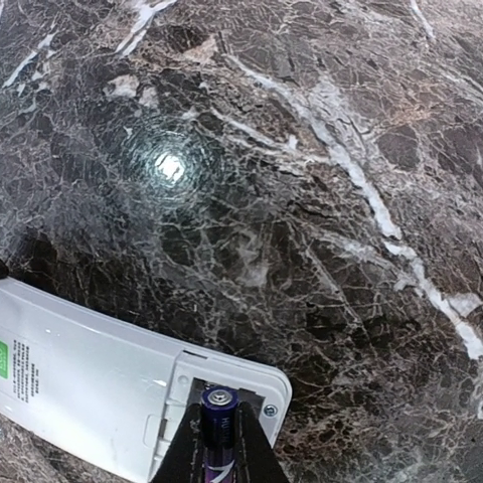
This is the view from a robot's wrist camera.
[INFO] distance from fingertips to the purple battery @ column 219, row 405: 1.3 cm
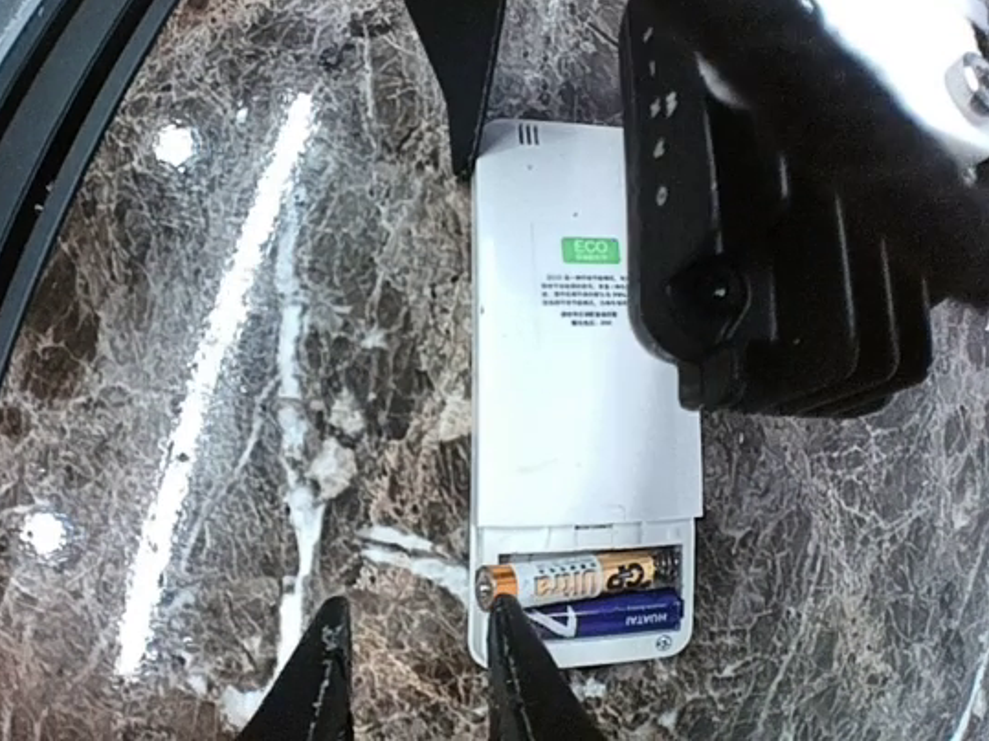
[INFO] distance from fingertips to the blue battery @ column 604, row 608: 5.7 cm
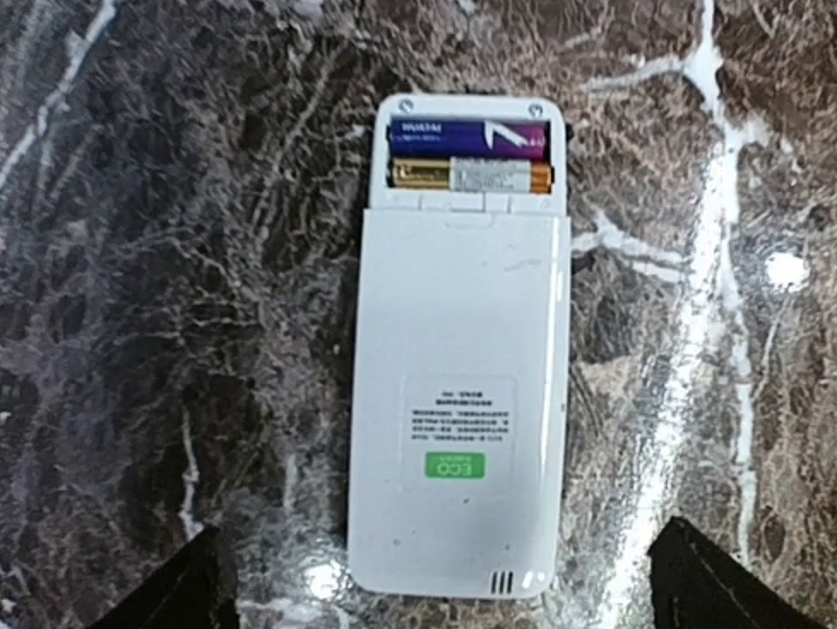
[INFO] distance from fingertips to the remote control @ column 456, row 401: 5.3 cm
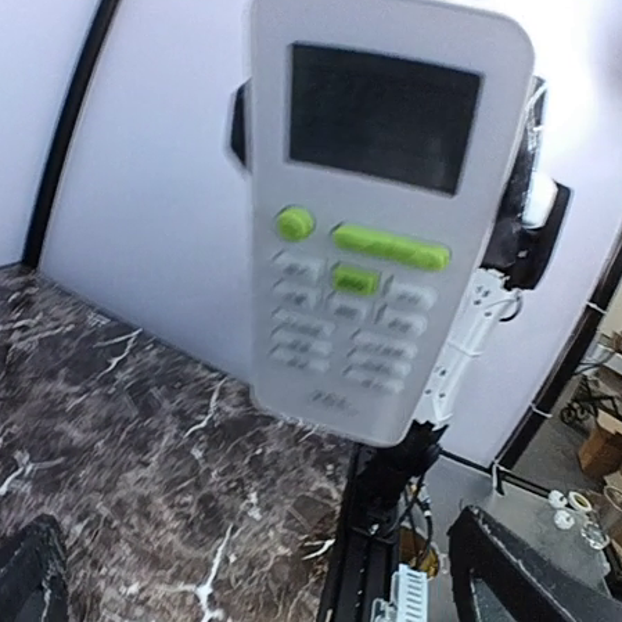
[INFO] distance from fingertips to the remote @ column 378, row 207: 7.6 cm
